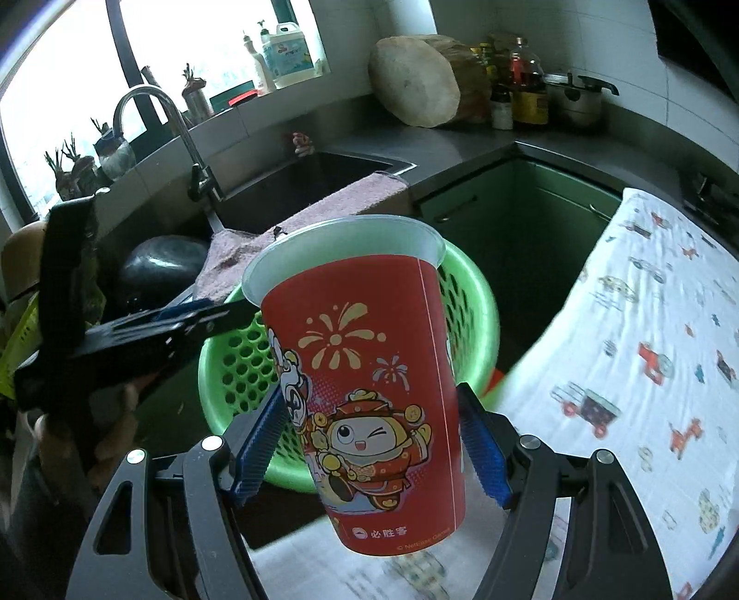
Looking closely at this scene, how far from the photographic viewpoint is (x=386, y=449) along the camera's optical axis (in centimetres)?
8.0

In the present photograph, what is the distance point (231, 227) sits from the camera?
65.6 centimetres

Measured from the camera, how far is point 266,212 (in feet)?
2.274

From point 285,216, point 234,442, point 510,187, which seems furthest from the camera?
point 285,216

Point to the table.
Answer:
(647, 346)

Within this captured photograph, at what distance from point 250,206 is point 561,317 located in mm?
721

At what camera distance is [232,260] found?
1.254 feet

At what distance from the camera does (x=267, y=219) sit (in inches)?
27.67

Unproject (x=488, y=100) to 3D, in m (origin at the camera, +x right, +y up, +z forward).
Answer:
(0.296, 0.526, 0.506)

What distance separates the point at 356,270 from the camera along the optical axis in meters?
0.086

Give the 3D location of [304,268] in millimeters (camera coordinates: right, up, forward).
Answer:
(-21, 15, 92)

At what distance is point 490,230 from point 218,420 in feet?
2.167

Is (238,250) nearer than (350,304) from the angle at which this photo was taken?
No

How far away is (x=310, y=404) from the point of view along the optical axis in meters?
0.086

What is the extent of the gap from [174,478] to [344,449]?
0.184 feet

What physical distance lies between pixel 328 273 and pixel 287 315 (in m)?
0.019

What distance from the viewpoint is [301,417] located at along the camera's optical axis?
0.089 m

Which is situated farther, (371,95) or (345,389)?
(371,95)
